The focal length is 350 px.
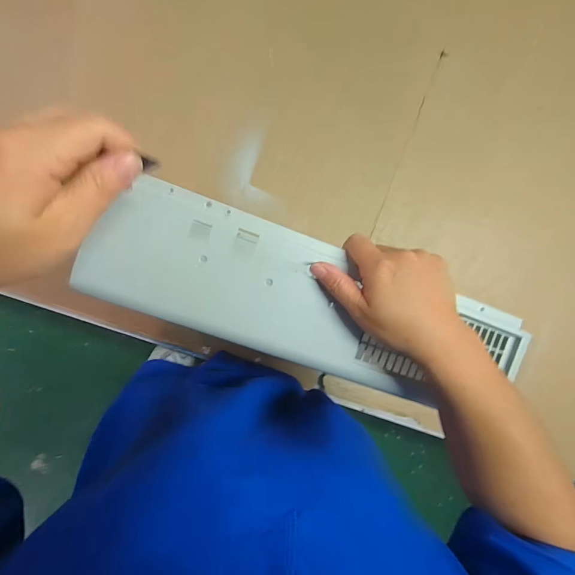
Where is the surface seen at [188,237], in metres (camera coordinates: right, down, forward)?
(-0.083, -0.042, 0.291)

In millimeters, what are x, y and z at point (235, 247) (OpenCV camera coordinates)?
(-44, -35, 295)

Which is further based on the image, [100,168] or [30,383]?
[30,383]

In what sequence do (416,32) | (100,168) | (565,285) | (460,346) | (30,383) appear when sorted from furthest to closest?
(30,383)
(565,285)
(416,32)
(460,346)
(100,168)

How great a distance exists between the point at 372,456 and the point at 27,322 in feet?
4.587

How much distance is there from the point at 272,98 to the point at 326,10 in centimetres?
18.4

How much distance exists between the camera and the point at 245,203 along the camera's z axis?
60.4cm

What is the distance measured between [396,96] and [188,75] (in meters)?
0.365

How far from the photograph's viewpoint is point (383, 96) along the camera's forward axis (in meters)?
0.625

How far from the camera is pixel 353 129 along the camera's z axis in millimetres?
627

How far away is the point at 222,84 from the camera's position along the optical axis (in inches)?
22.12

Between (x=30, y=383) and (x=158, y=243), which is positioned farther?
(x=30, y=383)

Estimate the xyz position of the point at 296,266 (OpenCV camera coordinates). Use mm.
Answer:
(8, -18, 304)

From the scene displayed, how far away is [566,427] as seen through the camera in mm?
978

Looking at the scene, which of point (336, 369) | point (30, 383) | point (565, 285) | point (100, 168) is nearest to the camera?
point (100, 168)

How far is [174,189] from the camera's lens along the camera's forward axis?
289 mm

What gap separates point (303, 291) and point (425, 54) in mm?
599

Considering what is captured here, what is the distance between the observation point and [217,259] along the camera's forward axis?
295 millimetres

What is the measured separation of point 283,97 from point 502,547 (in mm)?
643

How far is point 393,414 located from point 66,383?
4.228 ft

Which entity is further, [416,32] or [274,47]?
[416,32]

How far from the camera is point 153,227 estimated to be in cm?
28.6

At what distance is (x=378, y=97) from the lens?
2.046 feet
